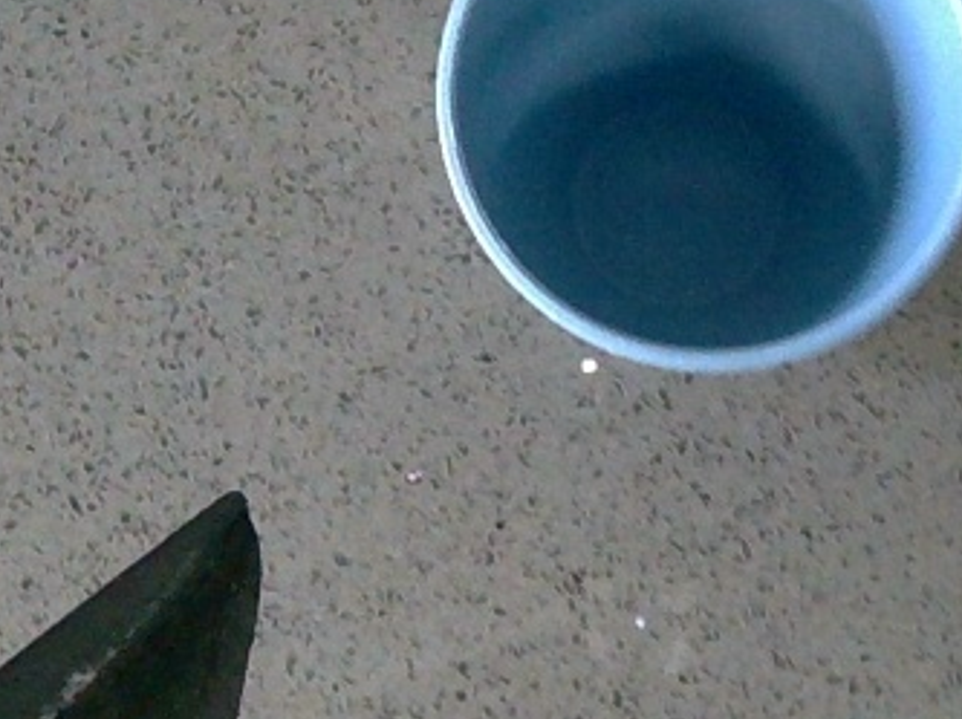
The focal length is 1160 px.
Determine whether the gripper is lined up with the cup near [637, 189] to a tolerance of 1.8 centimeters. Answer yes or no. no
